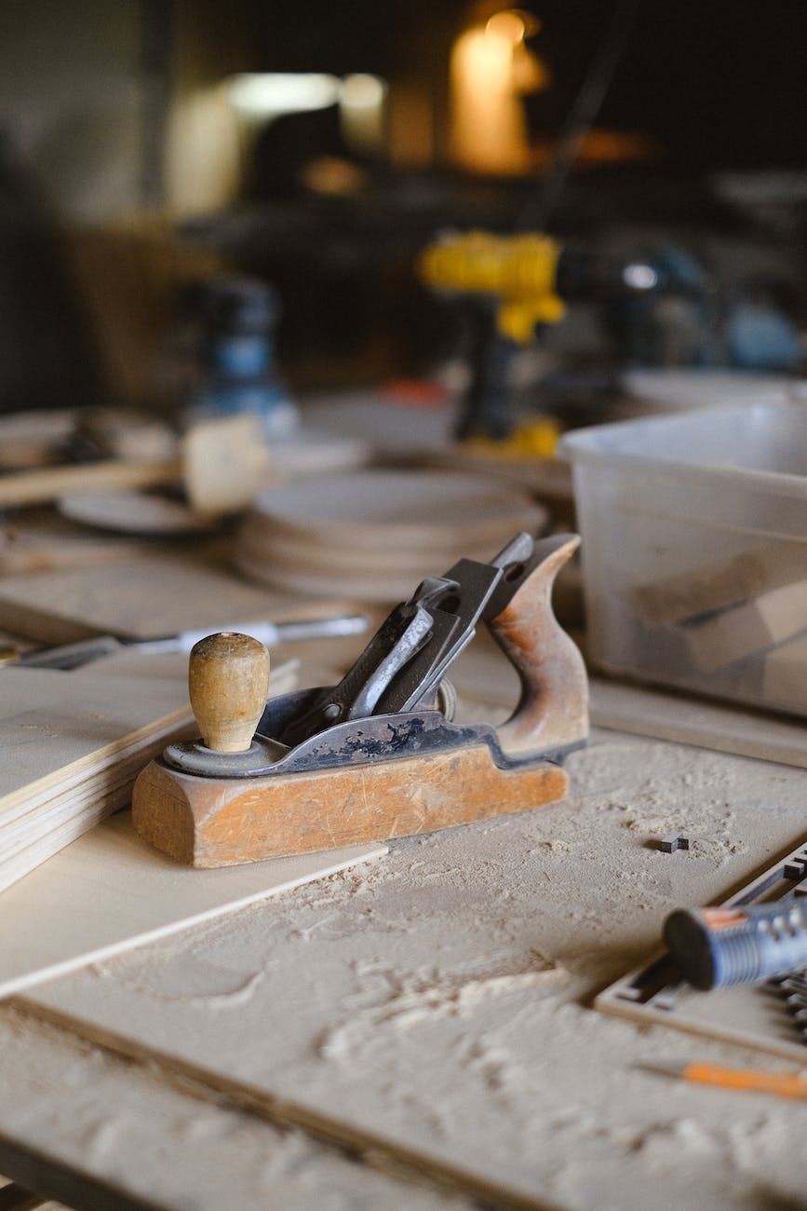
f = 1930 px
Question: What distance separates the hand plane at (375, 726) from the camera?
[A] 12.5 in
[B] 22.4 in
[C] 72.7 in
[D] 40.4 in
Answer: [D]

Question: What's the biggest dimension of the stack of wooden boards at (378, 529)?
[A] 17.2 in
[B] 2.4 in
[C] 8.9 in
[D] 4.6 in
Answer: [C]

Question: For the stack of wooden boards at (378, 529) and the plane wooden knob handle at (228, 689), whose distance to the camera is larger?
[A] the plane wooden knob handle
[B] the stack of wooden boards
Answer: [B]

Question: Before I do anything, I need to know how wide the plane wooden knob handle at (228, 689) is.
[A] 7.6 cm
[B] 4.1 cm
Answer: [B]

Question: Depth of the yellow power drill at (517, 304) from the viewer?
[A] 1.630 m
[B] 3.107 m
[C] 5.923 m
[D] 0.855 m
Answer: [A]

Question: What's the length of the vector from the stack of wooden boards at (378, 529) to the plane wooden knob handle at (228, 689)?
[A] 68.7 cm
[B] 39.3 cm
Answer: [B]

